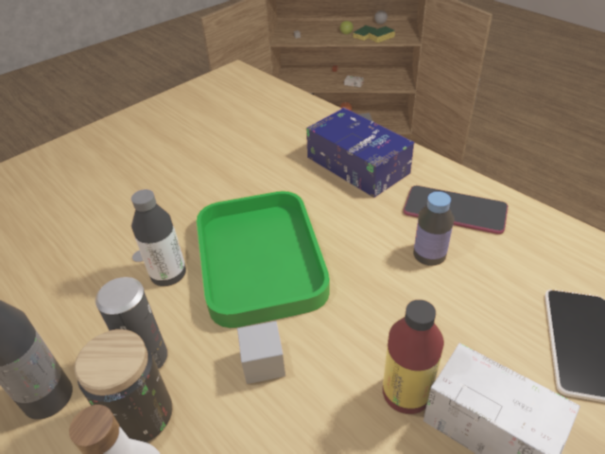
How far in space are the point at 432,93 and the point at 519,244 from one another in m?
1.779

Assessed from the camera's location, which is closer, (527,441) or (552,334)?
(527,441)

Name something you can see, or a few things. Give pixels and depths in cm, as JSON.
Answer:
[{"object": "box", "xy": [359, 151], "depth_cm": 86.9}, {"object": "can", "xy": [131, 314], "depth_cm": 57.3}, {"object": "bottle", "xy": [157, 240], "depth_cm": 69.8}]

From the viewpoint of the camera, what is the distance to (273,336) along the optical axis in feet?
2.060

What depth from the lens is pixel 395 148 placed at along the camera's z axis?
2.862 feet

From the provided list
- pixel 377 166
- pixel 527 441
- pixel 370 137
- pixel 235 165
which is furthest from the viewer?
pixel 235 165

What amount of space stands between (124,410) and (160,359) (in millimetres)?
120

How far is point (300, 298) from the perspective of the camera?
69.2 cm

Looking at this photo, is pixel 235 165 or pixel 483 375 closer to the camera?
pixel 483 375

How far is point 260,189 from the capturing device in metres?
0.916

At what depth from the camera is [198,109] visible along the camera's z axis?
1.132 metres

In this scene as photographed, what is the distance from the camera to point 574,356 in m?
0.635

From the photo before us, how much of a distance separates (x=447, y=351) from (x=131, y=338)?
384 mm

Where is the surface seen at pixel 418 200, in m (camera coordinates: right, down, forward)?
(0.193, -0.043, 0.861)

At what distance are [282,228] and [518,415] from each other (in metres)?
0.446

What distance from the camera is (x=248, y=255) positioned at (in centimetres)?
79.4

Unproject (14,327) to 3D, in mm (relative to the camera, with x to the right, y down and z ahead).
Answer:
(-297, 104, 531)

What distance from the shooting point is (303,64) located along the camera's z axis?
277.7 centimetres
